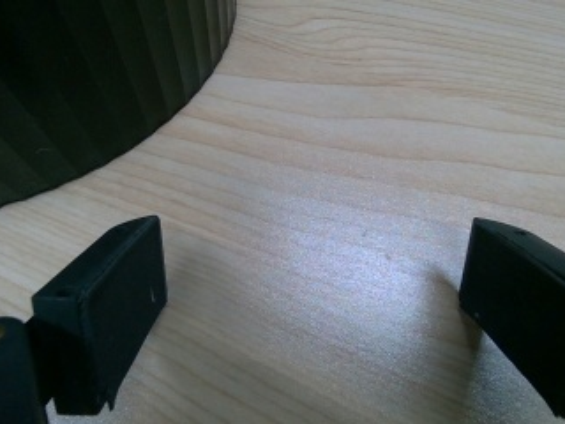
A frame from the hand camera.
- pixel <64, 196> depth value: 11 cm
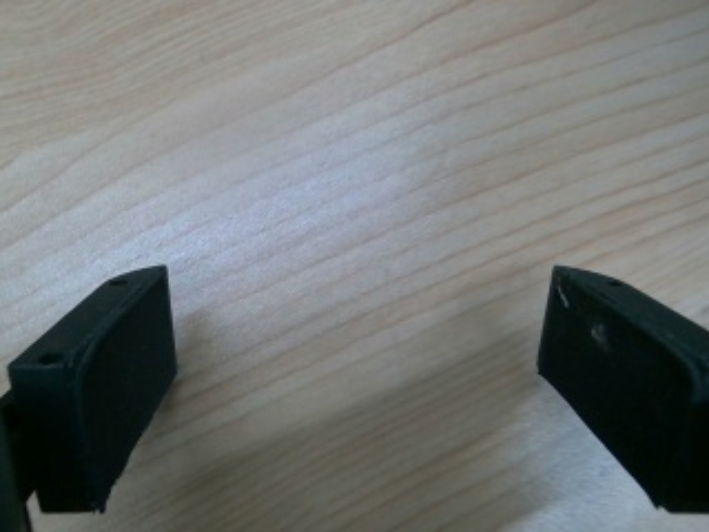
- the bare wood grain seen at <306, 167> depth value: 12 cm
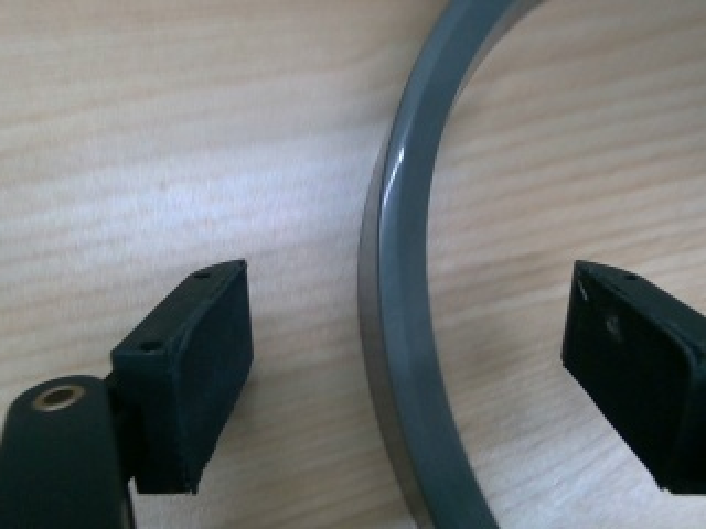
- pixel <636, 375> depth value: 7 cm
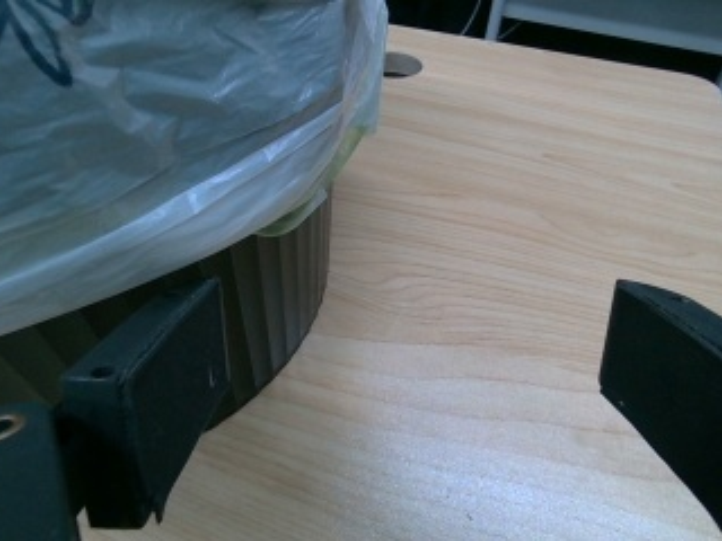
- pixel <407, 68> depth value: 38 cm
